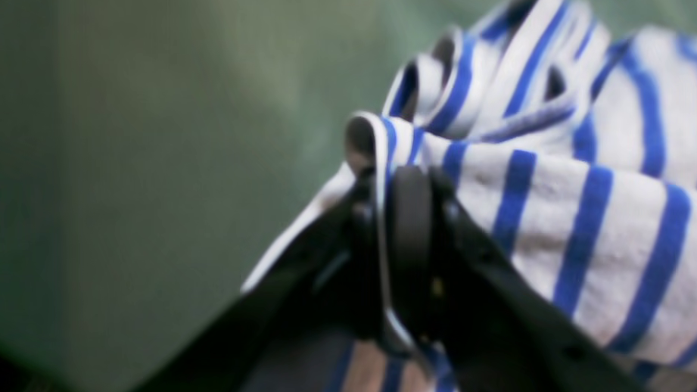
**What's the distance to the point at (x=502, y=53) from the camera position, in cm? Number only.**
13.7

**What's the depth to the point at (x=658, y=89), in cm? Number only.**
13.2

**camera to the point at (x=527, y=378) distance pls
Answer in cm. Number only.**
6.1

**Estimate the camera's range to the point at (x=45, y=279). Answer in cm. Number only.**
14.8

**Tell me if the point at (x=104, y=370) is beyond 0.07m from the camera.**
Yes.

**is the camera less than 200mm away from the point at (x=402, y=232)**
Yes.

